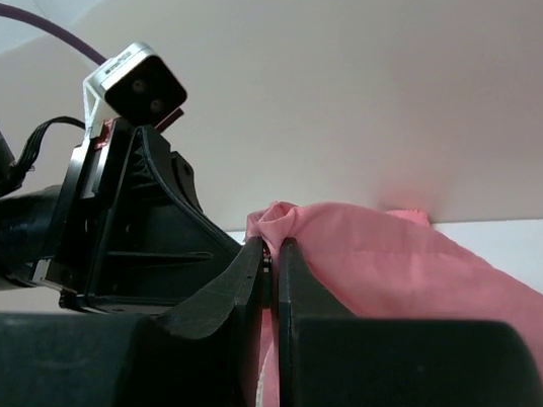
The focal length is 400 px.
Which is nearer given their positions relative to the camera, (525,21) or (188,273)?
(188,273)

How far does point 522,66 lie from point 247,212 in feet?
1.938

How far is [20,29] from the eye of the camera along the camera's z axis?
0.809 metres

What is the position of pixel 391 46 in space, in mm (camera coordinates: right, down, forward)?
(156, -205, 506)

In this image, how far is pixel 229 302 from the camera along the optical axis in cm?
8.6

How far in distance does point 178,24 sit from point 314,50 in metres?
0.243

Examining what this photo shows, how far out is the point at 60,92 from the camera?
2.584ft

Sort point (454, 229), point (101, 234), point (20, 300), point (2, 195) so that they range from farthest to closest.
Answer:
1. point (20, 300)
2. point (454, 229)
3. point (2, 195)
4. point (101, 234)

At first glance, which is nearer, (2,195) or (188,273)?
(188,273)

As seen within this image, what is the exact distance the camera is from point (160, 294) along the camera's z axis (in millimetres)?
182

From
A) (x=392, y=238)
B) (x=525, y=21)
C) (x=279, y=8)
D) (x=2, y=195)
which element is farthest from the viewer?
(x=279, y=8)

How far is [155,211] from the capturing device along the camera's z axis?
20.6 cm

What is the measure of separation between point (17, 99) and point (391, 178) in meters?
0.679

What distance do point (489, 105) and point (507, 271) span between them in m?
0.220

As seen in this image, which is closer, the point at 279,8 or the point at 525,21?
the point at 525,21

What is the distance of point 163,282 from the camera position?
18.5 centimetres

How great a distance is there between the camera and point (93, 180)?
0.664 ft

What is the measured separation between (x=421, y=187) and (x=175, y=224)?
517 mm

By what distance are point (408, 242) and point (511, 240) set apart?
1.582ft

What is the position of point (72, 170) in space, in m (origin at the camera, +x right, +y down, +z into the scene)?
(-0.102, -0.017, 0.207)

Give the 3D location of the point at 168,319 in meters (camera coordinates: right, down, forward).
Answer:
(-0.019, 0.021, 0.075)

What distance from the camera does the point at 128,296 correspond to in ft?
0.602

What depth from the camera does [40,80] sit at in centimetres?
76.2
